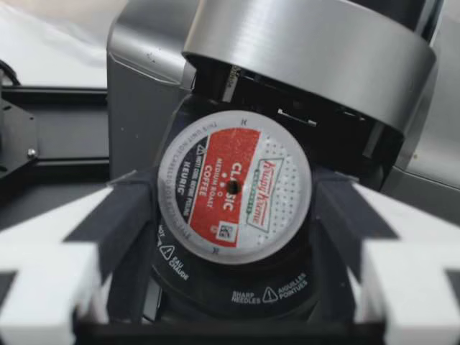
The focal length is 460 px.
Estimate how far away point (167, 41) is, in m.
0.26
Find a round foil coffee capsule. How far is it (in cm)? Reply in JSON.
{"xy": [235, 174], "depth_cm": 11.4}
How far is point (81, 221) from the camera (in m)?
0.08
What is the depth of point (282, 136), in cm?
11.3
